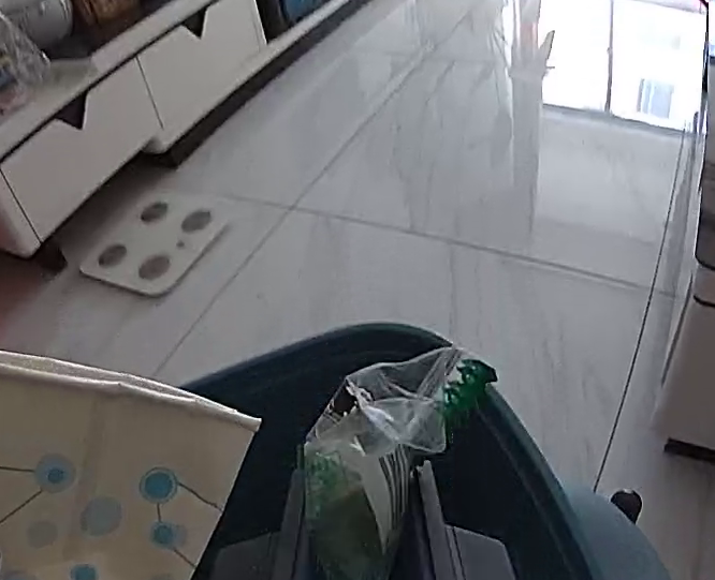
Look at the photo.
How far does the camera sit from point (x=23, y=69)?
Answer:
Roughly 1.39 m from the viewpoint.
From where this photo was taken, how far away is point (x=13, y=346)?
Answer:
Roughly 1.33 m.
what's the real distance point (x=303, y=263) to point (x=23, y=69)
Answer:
It comes to 0.85 m.
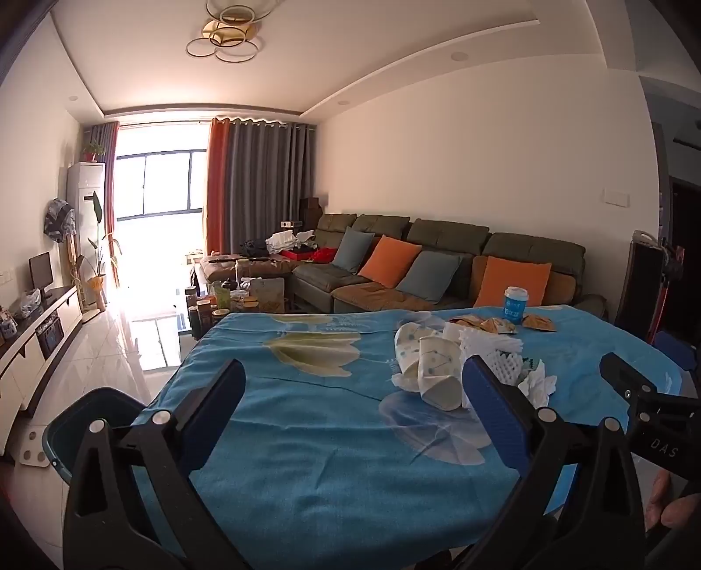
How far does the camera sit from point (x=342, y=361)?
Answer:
Roughly 0.38 m from the viewpoint.
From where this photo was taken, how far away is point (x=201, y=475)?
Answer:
Roughly 0.15 m.
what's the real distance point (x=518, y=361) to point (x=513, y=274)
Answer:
It comes to 1.30 m.
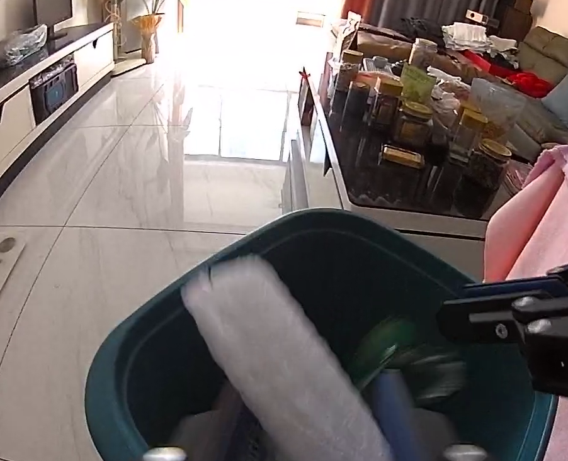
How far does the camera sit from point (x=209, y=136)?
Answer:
Roughly 1.86 m from the viewpoint.
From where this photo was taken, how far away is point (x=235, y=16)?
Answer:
Roughly 3.47 m.
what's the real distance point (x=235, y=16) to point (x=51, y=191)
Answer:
It comes to 2.92 m.
